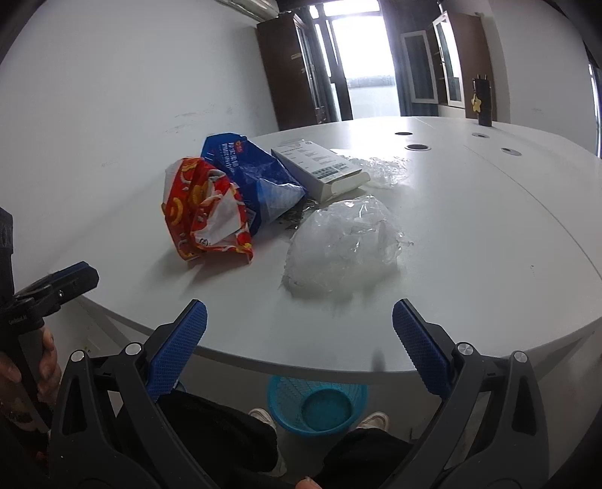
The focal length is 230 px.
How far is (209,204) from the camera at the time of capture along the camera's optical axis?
0.202 m

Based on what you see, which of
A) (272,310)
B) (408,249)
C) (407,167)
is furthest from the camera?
(407,167)

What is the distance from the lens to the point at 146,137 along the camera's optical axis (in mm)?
872

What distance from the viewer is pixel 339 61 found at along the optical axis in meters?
2.647

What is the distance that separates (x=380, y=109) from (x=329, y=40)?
1.342 m

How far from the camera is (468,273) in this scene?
0.152m

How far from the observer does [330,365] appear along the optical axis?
125 mm

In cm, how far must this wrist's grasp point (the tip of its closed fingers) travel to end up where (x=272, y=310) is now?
5.3

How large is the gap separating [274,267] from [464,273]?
172mm

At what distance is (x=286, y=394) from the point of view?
1.998ft

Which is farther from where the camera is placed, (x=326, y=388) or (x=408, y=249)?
(x=326, y=388)

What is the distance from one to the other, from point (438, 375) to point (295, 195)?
223 millimetres

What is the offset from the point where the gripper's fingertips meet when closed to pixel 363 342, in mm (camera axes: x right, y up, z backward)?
(40, -30, -4)

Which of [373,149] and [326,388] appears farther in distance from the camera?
[326,388]

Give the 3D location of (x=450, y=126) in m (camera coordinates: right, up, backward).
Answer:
(0.596, 0.443, -0.689)

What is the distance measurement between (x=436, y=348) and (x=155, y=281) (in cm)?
28.3

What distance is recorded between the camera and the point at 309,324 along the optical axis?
15.6cm

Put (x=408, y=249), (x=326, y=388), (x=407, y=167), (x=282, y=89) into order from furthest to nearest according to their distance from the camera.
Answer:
(x=282, y=89) → (x=326, y=388) → (x=407, y=167) → (x=408, y=249)

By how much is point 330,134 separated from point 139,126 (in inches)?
35.39

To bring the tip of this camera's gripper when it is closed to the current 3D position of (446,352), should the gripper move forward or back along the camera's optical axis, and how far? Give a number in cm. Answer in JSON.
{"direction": "back", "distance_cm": 6.3}

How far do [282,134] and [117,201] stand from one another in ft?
2.682

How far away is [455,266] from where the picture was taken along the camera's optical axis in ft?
0.536

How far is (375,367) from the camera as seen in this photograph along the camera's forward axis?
11.6cm

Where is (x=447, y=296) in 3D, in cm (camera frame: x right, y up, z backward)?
(10.9, -4.3, -14.3)

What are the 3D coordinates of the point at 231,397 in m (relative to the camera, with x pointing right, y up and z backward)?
(-0.272, -0.638, -0.742)

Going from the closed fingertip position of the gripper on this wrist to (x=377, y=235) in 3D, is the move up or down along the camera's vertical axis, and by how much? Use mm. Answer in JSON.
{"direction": "up", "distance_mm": 38}
